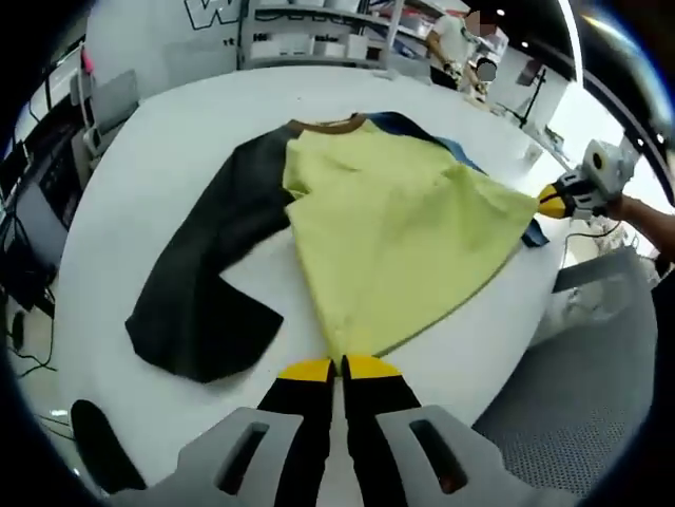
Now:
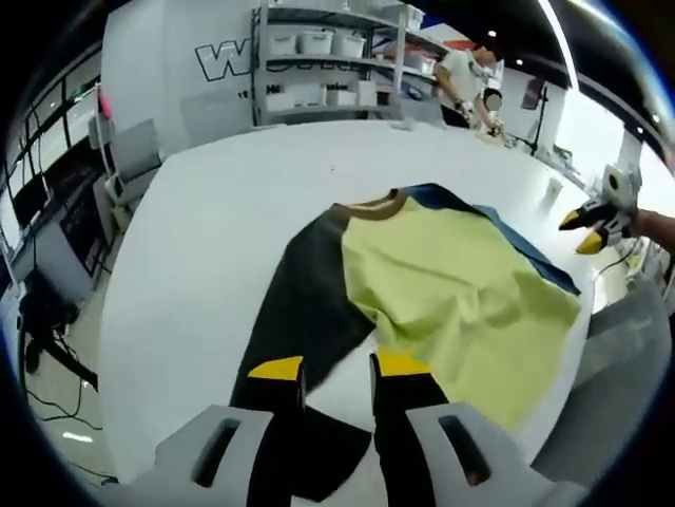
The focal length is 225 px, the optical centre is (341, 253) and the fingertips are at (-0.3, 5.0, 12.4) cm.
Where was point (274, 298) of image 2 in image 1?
[214, 188]
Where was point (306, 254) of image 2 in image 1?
[252, 154]
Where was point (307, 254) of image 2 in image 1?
[253, 154]
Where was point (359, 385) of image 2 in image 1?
[278, 268]
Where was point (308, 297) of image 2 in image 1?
[244, 186]
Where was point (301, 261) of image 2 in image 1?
[246, 160]
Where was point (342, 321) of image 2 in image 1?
[272, 204]
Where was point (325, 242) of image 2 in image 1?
[273, 146]
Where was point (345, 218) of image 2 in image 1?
[298, 130]
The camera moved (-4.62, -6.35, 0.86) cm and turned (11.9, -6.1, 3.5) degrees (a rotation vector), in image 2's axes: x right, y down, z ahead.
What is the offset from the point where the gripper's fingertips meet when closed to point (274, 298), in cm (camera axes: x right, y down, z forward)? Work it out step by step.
Same point in image 1: (214, 188)
Lens distortion: too large to triangulate
Depth by eye ~ 21.9 cm
Right of the camera ~ -6.8 cm
Down from the camera ~ 4.6 cm
Offset = (right, down, depth) - fingertips = (-6.8, 4.6, 21.9) - (-0.3, 5.0, 12.4) = (-6.5, -0.4, 9.5) cm
Between the fingers? no
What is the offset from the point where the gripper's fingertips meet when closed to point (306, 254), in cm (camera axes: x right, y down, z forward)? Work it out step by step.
Same point in image 1: (252, 154)
Lens distortion: too large to triangulate
Depth by eye ~ 26.9 cm
Right of the camera = (x - centre x) * depth / focal length = (306 - 341) * 26.9 / 225 = -4.2 cm
Down from the camera = (y - centre y) * depth / focal length = (254 - 253) * 26.9 / 225 = 0.1 cm
Offset = (right, down, depth) - fingertips = (-4.2, 0.1, 26.9) - (-0.3, 5.0, 12.4) = (-3.9, -4.9, 14.5) cm
Between the fingers? no
